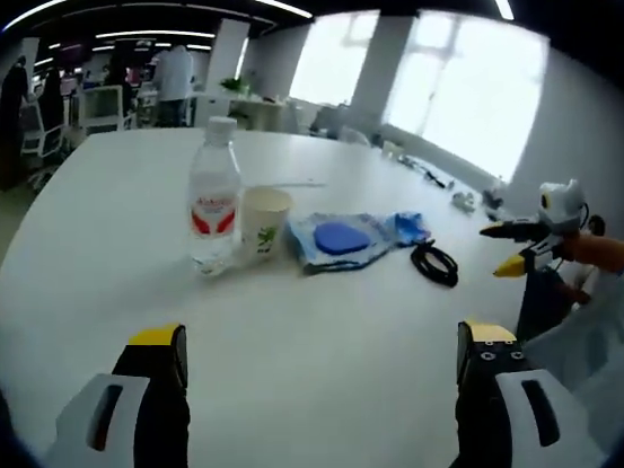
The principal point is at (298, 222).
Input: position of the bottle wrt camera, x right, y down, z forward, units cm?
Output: (-9.2, -3.9, 20.6)
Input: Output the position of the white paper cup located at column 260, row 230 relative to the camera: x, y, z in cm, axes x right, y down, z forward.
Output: (-6.5, 0.5, 28.4)
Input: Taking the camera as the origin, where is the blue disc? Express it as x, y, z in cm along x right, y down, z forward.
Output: (3.3, 2.0, 38.7)
